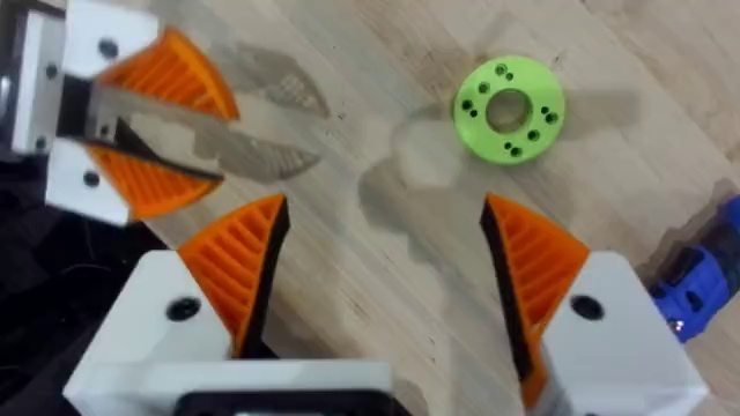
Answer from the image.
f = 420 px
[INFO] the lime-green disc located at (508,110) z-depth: 36.8 cm
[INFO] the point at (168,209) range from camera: 24.6 cm
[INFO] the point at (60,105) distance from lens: 24.1 cm
